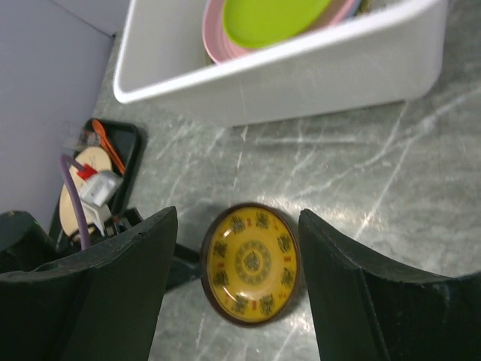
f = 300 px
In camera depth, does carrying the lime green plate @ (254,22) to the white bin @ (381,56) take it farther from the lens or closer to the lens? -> Closer
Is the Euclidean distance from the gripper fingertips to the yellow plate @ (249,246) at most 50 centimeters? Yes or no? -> Yes
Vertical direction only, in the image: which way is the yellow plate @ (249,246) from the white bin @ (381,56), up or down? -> Down
